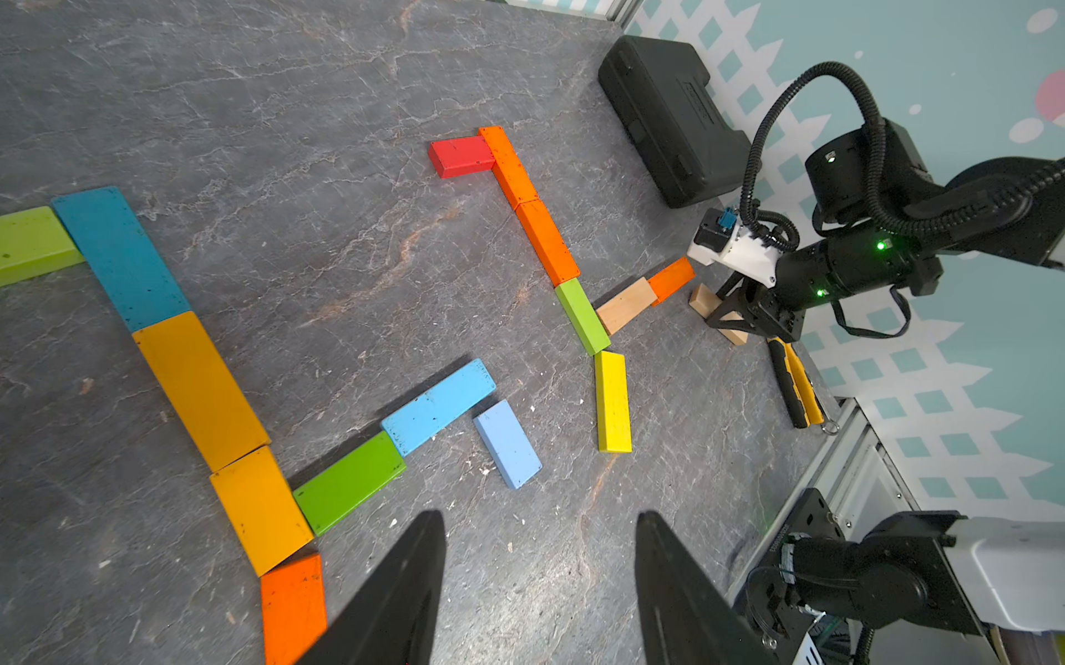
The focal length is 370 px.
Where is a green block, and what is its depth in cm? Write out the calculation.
Location: (334, 492)
Endpoints: (336, 462), (363, 502)
Size in pixels = √((363 - 336)² + (502 - 462)²) = 48 px
Actual size ≈ 2.9 cm
Distance from the camera = focal length × actual size / size in pixels = 370 × 2.9 / 48 = 22.4 cm
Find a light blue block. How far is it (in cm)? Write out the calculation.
Location: (416, 423)
Endpoints: (392, 439), (487, 372)
Size in pixels = √((487 - 392)² + (439 - 372)²) = 116 px
Actual size ≈ 8.4 cm
Distance from the camera = focal length × actual size / size in pixels = 370 × 8.4 / 116 = 26.8 cm
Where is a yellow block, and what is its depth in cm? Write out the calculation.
Location: (201, 389)
Endpoints: (161, 322), (241, 456)
Size in pixels = √((241 - 161)² + (456 - 322)²) = 156 px
Actual size ≈ 8.9 cm
Distance from the camera = focal length × actual size / size in pixels = 370 × 8.9 / 156 = 21.1 cm
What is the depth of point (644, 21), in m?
0.67
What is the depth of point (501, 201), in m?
0.39
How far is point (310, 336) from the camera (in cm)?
26.6
